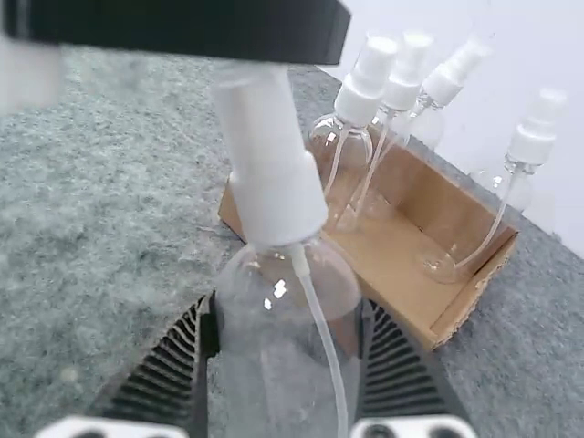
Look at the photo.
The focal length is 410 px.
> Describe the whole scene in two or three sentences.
A clear bottle with a white top is held between two dark, ribbed gripper fingers in the foreground. Behind it, an open cardboard box holds four similar bottles on a grey mottled surface, with a pale wall beyond.
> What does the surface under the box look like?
It is a grey, mottled surface.
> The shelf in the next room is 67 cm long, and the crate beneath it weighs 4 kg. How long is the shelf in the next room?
The shelf is 67 cm long.
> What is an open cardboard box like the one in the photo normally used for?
Holding or carrying things
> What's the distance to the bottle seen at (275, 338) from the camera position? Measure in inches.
4.6
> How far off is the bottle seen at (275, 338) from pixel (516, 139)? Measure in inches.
8.3
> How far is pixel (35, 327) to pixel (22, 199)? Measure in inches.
3.5
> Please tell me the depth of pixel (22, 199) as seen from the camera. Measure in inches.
9.6
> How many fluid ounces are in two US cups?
16 fluid ounces
